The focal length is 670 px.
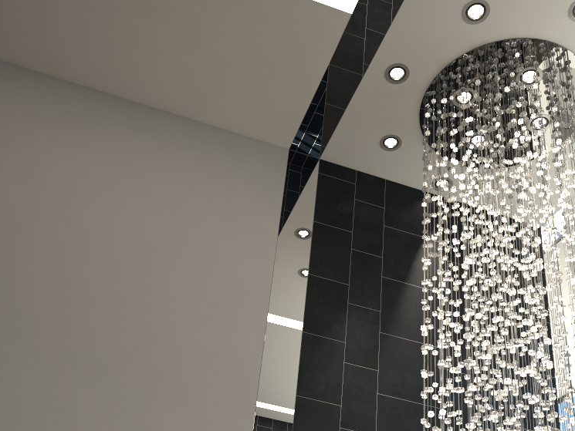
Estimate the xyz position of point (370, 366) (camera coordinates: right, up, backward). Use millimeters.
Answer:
(670, -1190, -5215)

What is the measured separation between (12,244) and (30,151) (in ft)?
2.92

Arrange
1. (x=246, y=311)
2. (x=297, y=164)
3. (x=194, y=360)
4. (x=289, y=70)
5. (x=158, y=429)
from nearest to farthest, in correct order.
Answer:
(x=158, y=429) < (x=194, y=360) < (x=246, y=311) < (x=289, y=70) < (x=297, y=164)

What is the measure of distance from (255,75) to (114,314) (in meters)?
2.29

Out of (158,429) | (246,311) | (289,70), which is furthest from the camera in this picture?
(289,70)

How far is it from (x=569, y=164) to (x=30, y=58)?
4679mm

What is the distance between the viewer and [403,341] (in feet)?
17.9

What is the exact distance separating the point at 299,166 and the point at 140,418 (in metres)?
2.82

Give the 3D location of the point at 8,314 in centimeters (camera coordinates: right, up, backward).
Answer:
(-194, -67, -452)

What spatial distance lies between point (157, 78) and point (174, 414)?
9.40 feet

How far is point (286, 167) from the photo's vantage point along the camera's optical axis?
6194 millimetres

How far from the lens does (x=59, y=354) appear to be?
446 centimetres

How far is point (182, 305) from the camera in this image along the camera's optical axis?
16.4 ft

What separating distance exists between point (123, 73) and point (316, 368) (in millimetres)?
2922

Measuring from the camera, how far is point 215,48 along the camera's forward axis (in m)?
5.60

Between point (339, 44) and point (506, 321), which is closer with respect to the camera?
point (506, 321)

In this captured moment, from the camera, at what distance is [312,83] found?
577 cm

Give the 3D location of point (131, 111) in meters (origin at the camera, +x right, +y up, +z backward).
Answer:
(-1.34, 0.87, -5.99)

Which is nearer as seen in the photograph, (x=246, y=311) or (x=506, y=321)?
(x=506, y=321)

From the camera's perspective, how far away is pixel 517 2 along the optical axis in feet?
16.8

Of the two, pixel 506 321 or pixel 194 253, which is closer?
pixel 506 321

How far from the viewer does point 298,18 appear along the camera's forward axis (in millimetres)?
5340

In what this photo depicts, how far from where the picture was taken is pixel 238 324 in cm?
506
